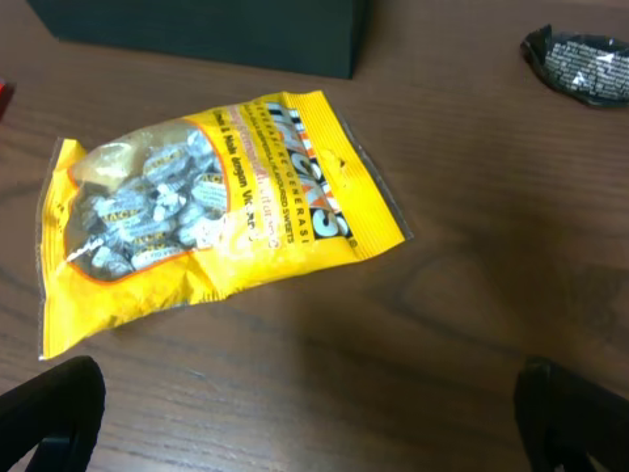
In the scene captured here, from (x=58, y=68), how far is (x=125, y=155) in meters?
0.129

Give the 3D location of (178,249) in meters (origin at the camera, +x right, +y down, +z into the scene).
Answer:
(-0.060, 0.006, 0.187)

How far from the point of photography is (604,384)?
188 millimetres

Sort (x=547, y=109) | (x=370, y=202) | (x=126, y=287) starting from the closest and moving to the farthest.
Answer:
(x=126, y=287) → (x=370, y=202) → (x=547, y=109)

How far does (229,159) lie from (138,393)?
0.116m

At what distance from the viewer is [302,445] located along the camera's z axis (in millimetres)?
183

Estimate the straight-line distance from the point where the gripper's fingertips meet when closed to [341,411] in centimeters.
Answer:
10.3

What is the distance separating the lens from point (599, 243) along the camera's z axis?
21.2cm

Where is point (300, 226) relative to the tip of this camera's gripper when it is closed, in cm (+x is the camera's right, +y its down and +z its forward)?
(-0.4, -3.9, 9.2)

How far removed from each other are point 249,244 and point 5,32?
0.828 ft

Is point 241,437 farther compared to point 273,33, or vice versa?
point 273,33

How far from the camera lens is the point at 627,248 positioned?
0.210 meters

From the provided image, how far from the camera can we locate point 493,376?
190 millimetres

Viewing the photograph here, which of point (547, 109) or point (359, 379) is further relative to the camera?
point (547, 109)

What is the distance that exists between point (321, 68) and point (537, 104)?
0.126 meters

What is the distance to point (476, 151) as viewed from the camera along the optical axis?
23.4 centimetres

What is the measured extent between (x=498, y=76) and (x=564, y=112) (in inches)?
1.65

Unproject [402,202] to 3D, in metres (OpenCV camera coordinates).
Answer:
(0.046, -0.018, 0.224)

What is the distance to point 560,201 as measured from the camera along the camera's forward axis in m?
0.221

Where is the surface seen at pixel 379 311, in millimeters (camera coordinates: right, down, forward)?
(31, 36, 203)

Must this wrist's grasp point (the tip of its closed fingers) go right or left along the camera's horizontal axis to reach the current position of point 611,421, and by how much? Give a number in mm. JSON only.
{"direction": "right", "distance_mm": 49}

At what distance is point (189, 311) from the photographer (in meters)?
0.207

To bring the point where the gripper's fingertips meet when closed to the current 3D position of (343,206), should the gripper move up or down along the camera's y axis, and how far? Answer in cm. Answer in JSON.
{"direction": "up", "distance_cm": 4.9}

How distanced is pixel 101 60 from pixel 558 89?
0.918 feet

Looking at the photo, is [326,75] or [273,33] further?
[326,75]

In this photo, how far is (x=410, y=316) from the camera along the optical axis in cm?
20.2

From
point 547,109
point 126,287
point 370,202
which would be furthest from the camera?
point 547,109
